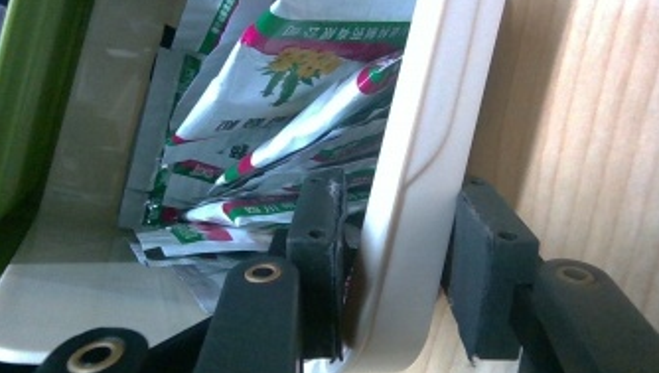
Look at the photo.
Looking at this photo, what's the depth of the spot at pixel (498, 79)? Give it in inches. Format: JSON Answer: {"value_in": 5.6}
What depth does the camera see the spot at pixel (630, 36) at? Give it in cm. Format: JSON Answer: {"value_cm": 10.6}
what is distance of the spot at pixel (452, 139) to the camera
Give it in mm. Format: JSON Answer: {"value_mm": 87}
